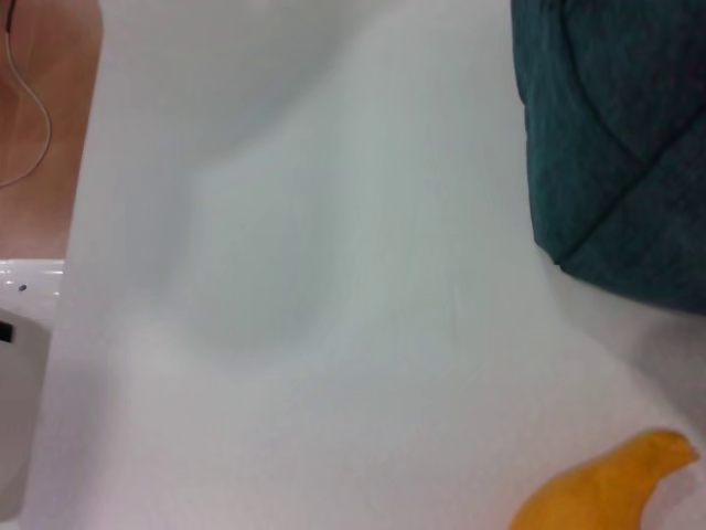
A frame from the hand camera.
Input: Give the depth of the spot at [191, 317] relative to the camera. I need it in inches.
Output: 9.2 in
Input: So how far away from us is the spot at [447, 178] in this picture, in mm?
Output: 239 mm
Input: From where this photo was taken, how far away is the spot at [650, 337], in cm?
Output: 21.9 cm
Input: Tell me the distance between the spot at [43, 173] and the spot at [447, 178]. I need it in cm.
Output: 99.0 cm
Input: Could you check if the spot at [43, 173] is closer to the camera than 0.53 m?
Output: no
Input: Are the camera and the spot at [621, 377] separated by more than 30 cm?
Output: no
